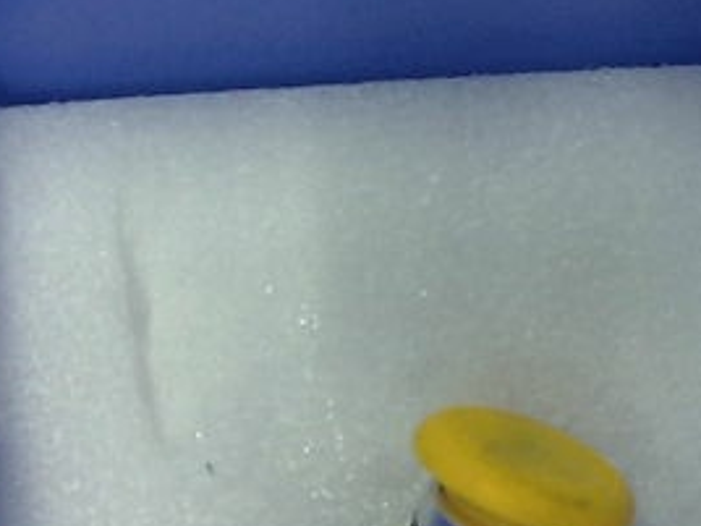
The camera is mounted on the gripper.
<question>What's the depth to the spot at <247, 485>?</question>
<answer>about 22.8 centimeters</answer>
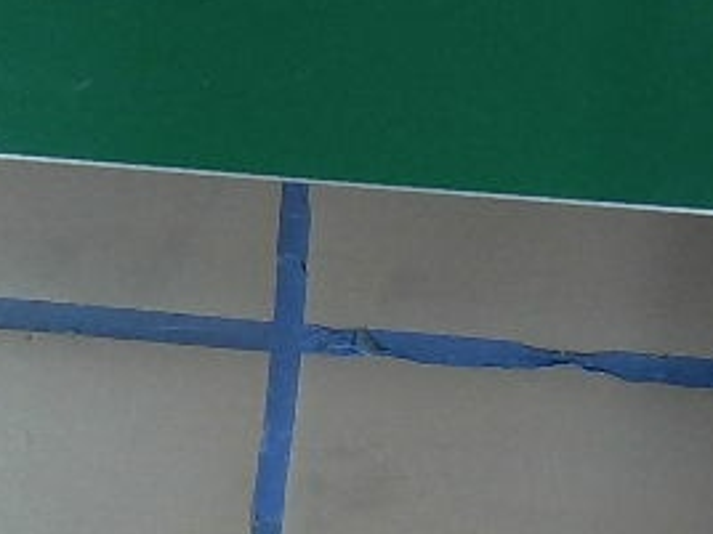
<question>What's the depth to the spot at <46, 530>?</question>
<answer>about 40.3 centimeters</answer>
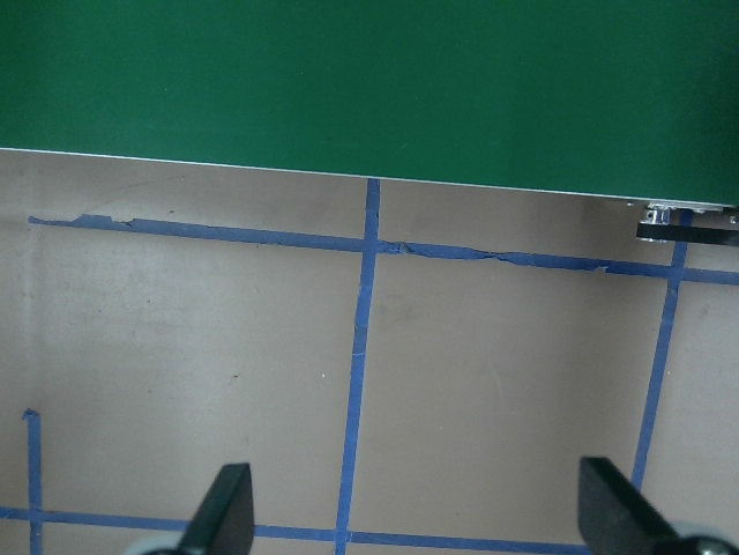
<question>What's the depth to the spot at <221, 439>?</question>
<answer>about 42.8 centimeters</answer>
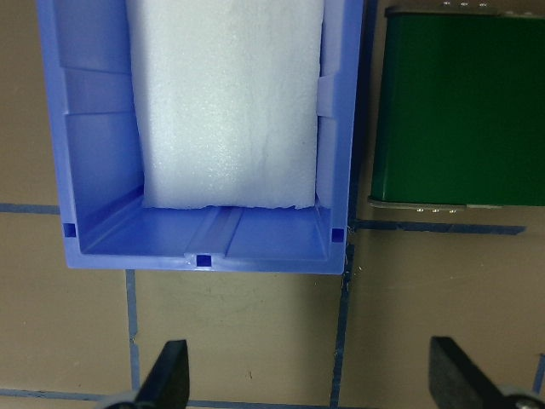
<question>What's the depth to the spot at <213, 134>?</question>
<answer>about 36.1 centimeters</answer>
